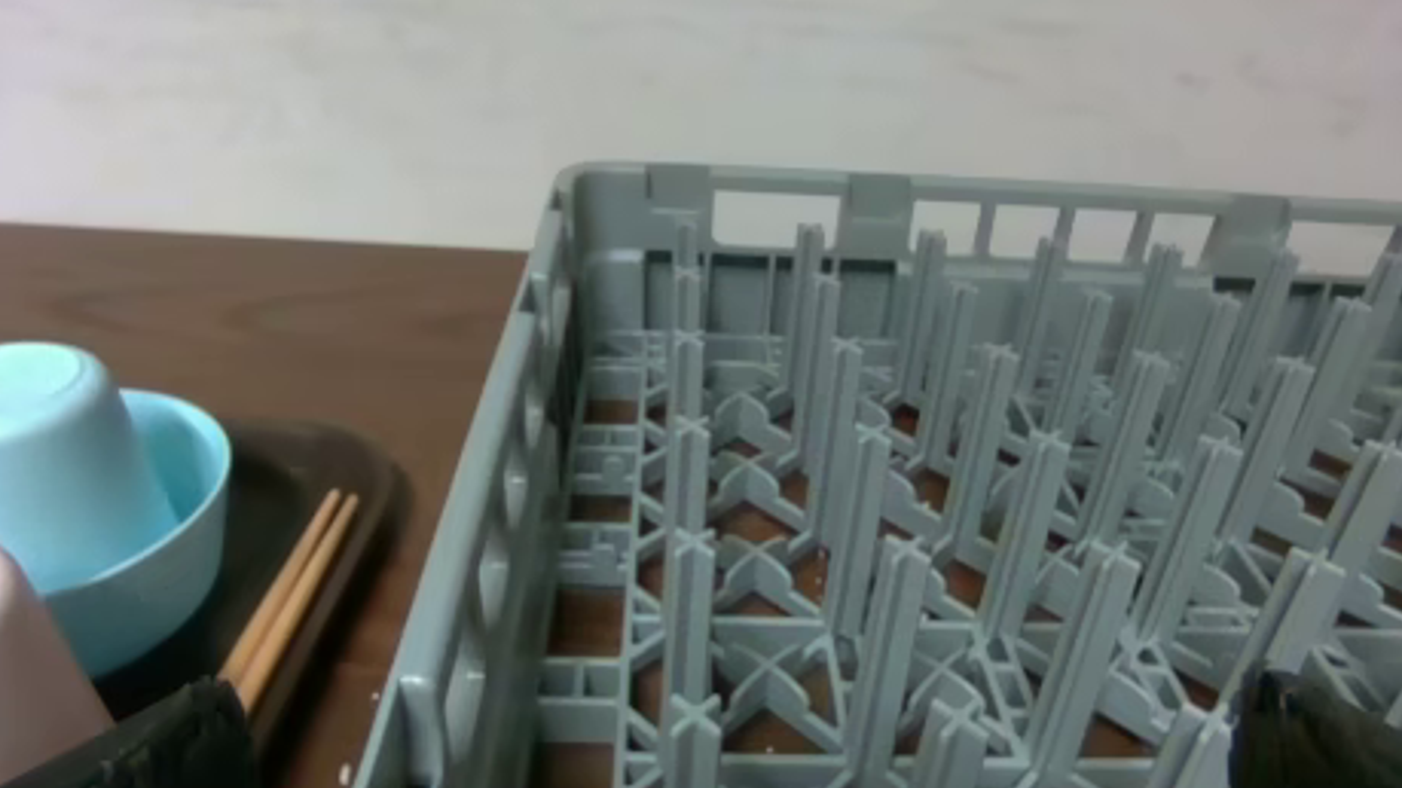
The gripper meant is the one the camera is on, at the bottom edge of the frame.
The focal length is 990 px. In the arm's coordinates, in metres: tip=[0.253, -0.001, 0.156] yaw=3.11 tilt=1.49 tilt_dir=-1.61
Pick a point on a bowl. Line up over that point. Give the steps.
Bowl: at (123, 609)
Going straight down, the gripper lands: below the picture
Offset right in the picture ≈ -0.169 m
Offset up in the picture ≈ 0.153 m
Picture right, in the arm's axes = (cos(yaw), sin(yaw)) = (cos(3.11), sin(3.11)) = (-1.000, 0.032)
Picture up, in the arm's axes = (-sin(yaw), cos(yaw)) = (-0.032, -1.000)
Move = offset right × picture right + offset up × picture up = -0.169 × (-1.000, 0.032) + 0.153 × (-0.032, -1.000) = (0.164, -0.158) m
Target = tip + move = (0.253, -0.001) + (0.164, -0.158) = (0.417, -0.159) m
Distance to move = √(0.164² + (-0.158)²) = 0.228 m
Lined up before moving (within 0.02 m)? 0.228 ≥ 0.02, so no
